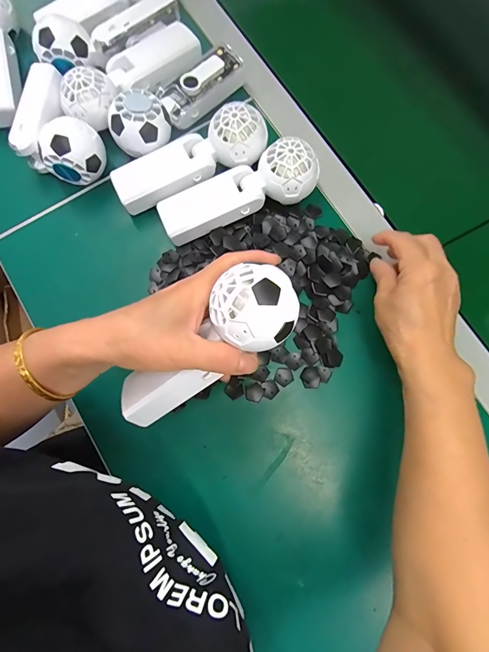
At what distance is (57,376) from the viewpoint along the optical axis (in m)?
0.25

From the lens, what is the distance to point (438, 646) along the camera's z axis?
196mm

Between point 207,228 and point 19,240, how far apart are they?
0.726ft

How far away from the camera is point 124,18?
0.38m

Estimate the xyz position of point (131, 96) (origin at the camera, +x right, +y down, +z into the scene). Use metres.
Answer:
(-0.115, -0.235, 0.350)

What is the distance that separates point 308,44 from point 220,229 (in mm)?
376

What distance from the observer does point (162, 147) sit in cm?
36.5

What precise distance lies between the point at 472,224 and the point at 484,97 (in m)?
0.18

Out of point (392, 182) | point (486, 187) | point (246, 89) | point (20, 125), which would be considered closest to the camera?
point (20, 125)

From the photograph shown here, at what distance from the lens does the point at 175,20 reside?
0.41 m

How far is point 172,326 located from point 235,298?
0.05m

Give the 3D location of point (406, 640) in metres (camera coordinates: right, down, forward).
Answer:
(0.100, 0.193, 0.209)

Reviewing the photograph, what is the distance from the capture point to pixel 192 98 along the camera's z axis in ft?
1.26

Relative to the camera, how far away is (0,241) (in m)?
0.38

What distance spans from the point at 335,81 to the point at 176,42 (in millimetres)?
279

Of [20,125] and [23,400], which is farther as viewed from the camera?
[20,125]

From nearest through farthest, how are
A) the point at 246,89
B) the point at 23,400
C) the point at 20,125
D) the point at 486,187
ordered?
the point at 23,400, the point at 20,125, the point at 246,89, the point at 486,187

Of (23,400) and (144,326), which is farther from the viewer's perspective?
(23,400)

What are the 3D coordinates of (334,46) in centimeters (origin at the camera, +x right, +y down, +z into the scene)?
(13.7, -42.4, 51.8)

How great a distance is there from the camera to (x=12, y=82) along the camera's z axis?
40.3cm

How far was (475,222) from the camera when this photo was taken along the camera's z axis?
54.2 centimetres

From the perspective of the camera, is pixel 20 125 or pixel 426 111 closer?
pixel 20 125

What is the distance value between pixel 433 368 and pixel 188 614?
230mm
